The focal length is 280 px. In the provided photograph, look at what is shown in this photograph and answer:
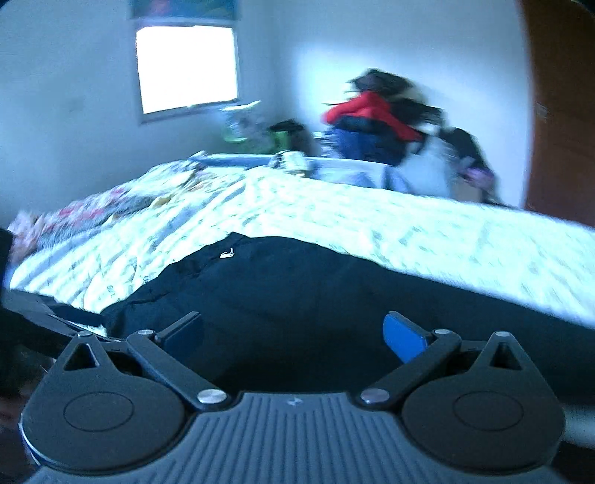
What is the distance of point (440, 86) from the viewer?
5.567 ft

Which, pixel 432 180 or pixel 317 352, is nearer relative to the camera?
pixel 317 352

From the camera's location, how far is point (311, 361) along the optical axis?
27.3cm

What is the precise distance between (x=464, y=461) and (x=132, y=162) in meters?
2.510

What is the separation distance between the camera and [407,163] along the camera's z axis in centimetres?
180.6

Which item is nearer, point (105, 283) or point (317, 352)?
point (317, 352)

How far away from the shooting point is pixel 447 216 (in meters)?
0.564

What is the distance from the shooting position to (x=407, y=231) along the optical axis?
519mm

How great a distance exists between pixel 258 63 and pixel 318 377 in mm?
3075

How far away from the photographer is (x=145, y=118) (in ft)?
6.167

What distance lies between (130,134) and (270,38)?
1.833 m

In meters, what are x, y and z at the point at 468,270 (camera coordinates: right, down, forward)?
(0.268, 0.027, 0.382)

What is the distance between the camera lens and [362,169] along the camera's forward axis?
108.1 cm

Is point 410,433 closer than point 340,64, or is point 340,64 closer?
point 410,433

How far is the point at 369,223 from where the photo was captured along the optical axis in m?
0.570

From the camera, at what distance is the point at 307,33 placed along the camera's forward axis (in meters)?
2.101

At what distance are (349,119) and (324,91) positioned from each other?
853mm

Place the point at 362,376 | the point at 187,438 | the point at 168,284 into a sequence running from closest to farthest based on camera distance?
the point at 187,438
the point at 362,376
the point at 168,284

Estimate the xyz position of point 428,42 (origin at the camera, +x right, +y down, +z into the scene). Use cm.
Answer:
(102.0, -167.2, 155.4)

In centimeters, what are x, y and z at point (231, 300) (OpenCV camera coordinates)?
(-9.5, 6.6, 37.7)

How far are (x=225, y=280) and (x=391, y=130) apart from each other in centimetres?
171.0

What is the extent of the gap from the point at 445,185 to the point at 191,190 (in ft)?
5.262

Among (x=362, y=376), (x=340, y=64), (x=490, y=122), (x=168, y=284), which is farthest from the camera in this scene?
(x=340, y=64)
